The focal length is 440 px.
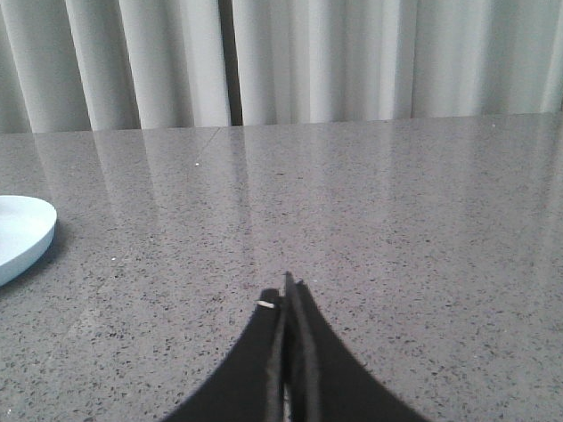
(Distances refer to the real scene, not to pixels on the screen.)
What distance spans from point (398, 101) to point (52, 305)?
1.928 ft

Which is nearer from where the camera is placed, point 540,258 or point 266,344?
point 266,344

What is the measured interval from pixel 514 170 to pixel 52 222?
0.455 meters

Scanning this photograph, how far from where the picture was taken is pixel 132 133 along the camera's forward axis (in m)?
0.724

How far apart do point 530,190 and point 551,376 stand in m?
0.254

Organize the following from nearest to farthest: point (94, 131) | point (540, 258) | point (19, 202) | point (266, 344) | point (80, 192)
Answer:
point (266, 344) → point (540, 258) → point (19, 202) → point (80, 192) → point (94, 131)

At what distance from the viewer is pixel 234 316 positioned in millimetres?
270

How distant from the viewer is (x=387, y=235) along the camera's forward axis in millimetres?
353

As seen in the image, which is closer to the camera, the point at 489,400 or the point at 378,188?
the point at 489,400

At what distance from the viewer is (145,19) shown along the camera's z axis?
686mm

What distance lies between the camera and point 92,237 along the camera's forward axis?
379mm

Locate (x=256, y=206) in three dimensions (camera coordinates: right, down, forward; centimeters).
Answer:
(-2.4, -0.4, 41.8)

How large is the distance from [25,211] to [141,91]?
37.7 centimetres

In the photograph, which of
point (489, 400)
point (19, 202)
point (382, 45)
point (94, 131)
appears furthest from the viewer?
point (94, 131)

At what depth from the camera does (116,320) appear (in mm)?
272

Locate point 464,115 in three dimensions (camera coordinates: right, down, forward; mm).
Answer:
(296, -155, 713)

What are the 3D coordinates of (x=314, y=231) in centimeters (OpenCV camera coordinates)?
(2.7, 1.7, 36.8)

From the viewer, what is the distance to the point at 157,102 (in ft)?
2.424

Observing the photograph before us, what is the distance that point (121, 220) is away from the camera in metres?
0.406

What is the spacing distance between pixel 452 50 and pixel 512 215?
1.316 feet

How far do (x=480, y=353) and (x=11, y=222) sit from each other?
0.396 meters

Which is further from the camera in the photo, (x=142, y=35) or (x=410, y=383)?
(x=142, y=35)

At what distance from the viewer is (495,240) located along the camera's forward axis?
337 millimetres
